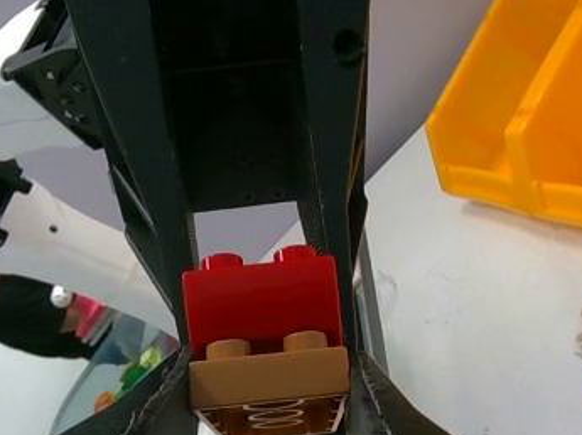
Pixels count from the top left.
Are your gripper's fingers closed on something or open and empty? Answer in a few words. Closed on something
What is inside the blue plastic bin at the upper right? The plastic bin at the upper right is yellow-orange, not blue, and I can't see anything in the visible part of it.
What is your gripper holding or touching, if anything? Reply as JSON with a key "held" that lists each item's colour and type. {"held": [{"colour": "red", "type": "toy brick"}, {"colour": "tan", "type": "toy brick"}]}
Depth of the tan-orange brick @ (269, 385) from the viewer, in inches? 4.9 inches.
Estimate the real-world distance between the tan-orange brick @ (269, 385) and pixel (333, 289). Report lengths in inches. 1.0 inches.
